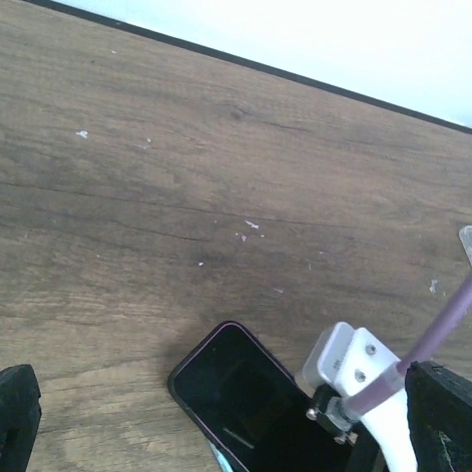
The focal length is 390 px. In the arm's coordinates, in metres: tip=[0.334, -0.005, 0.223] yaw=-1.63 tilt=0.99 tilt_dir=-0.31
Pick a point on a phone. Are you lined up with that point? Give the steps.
Phone: at (242, 398)
Going straight down, the gripper lands at: (110, 435)
Gap right in the image ≈ 0.090 m
Gap up in the image ≈ 0.025 m
Image right, in the arm's axes = (cos(yaw), sin(yaw)) = (cos(-1.63), sin(-1.63)) = (-0.059, -0.998)
Image up, in the arm's axes = (-sin(yaw), cos(yaw)) = (0.998, -0.059)
Move = gap right × image right + gap up × image up = 0.090 × (-0.059, -0.998) + 0.025 × (0.998, -0.059) = (0.020, -0.091) m
Target = tip + move = (0.334, -0.005) + (0.020, -0.091) = (0.354, -0.096) m
Distance to move = √(0.020² + (-0.091)²) = 0.093 m
Lined up (within 0.02 m)? 0.093 ≥ 0.02, so no
